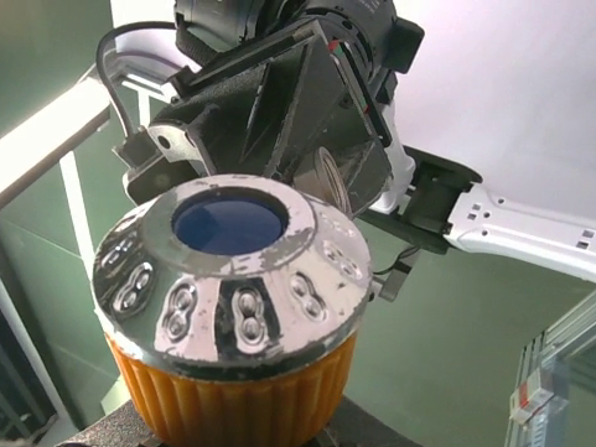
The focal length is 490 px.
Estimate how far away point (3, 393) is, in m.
2.525
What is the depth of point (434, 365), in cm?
124.0
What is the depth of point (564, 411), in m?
0.769
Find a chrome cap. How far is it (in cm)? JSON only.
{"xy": [234, 277], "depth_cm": 5.8}
